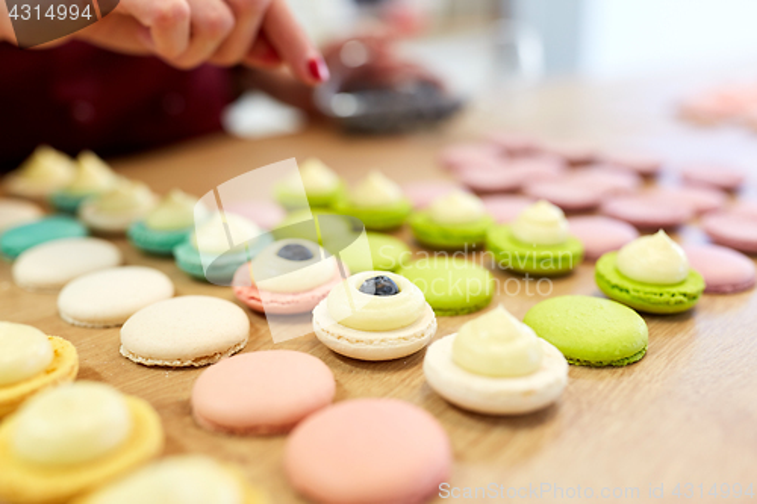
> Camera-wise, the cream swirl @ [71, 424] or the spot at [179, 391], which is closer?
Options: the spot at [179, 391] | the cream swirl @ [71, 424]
the cream swirl @ [71, 424]
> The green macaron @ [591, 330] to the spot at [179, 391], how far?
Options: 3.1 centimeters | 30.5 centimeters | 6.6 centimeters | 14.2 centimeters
14.2 centimeters
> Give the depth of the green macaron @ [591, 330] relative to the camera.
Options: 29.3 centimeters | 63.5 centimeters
29.3 centimeters
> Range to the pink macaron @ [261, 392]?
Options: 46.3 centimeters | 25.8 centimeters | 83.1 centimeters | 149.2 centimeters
25.8 centimeters
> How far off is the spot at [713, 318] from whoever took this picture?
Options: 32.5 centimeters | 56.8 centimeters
32.5 centimeters
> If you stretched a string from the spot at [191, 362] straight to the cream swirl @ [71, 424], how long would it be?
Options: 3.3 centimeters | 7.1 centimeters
7.1 centimeters
